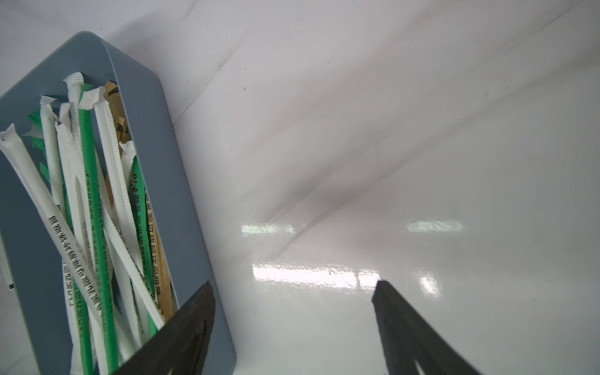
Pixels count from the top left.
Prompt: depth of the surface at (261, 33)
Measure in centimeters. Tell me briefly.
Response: The surface at (261, 33) has a depth from the camera of 14.5 cm.

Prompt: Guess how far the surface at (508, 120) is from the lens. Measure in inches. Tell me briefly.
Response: The estimated depth of the surface at (508, 120) from the camera is 4.3 in.

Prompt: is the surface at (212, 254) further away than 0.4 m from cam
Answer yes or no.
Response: no

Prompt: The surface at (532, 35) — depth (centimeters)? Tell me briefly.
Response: The surface at (532, 35) lies at roughly 10.3 cm from the camera.

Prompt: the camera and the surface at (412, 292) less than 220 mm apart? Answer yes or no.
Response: yes

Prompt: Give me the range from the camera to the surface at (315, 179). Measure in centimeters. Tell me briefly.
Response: The depth of the surface at (315, 179) is 14.1 cm.

